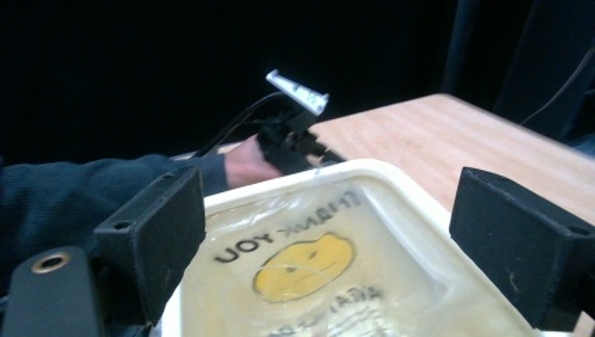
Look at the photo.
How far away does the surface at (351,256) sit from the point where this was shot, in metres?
0.265
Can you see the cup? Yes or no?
No.
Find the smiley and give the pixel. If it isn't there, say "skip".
(302,268)
